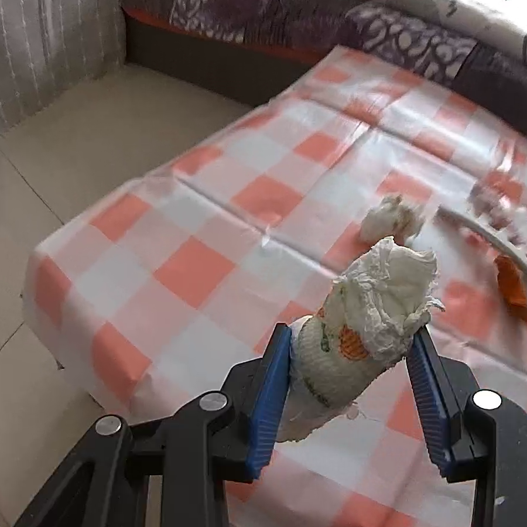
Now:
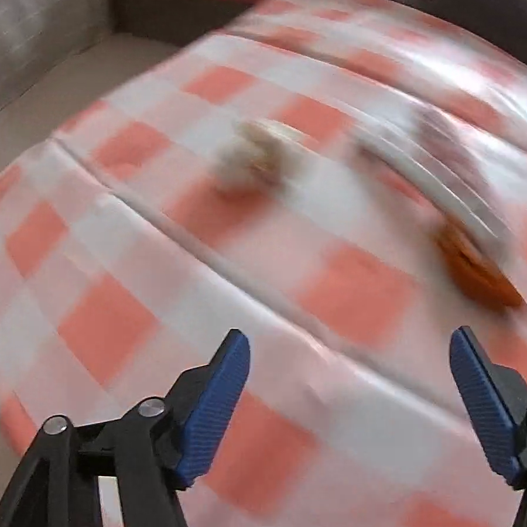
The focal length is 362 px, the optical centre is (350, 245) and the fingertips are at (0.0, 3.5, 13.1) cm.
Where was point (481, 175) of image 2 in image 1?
[522, 233]
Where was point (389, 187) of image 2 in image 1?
[467, 242]
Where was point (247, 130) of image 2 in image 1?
[392, 203]
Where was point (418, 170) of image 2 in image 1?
[491, 231]
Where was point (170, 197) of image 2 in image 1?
[326, 244]
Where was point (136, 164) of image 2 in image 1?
[281, 213]
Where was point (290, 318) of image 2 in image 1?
[437, 327]
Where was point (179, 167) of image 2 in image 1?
[321, 220]
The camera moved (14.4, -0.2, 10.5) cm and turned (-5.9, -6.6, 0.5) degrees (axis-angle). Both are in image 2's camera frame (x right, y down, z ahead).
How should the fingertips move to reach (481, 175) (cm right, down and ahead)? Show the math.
Same point in image 1: (522, 233)
Lens distortion: too large to triangulate
Depth by eye ≈ 27.6 cm
Right of the camera ≈ 10.6 cm
Down from the camera ≈ -5.6 cm
From the fingertips = (right, down, depth) - fingertips = (10.6, -5.6, 27.6) - (0.0, 3.5, 13.1) = (10.6, -9.1, 14.5) cm
Between the fingers? no
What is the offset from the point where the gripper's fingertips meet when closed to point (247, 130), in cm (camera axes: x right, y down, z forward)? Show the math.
Same point in image 1: (392, 203)
Lens distortion: small
With the camera's turn undone = (392, 203) rotated by (5.9, 6.6, -0.5) degrees = (436, 163)
Parallax in x = 436 - 247 = 189 px
Pixels from centre = 436 - 350 = 86 px
Depth = (focal length × move right - pixels from centre × move ahead) / parallax = (362 × 14.4 - 86 × 10.5) / 189 = (5212.8 - 903) / 189 = 4309.8 / 189 = 22.8 cm
Right of the camera ≈ -6.9 cm
Down from the camera ≈ -7.7 cm
From the fingertips = (right, down, depth) - fingertips = (-6.9, -7.7, 22.8) - (0.0, 3.5, 13.1) = (-6.9, -11.2, 9.7) cm
Between the fingers? no
